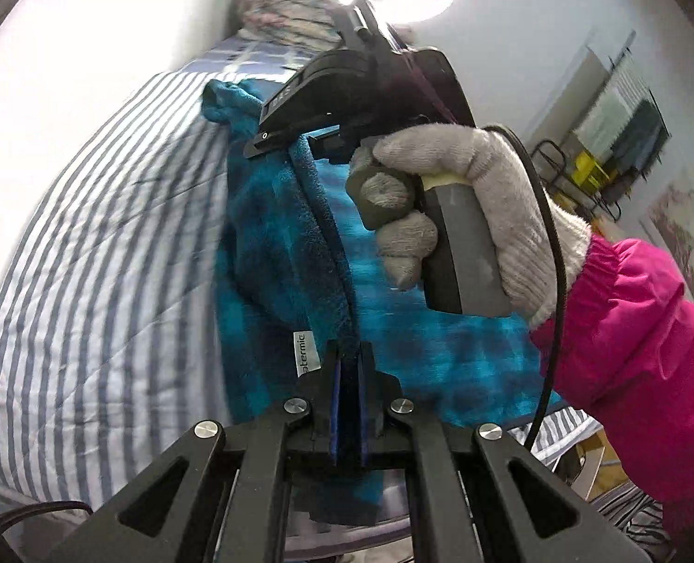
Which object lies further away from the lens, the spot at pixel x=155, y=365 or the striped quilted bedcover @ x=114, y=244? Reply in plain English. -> The striped quilted bedcover @ x=114, y=244 is the farther one.
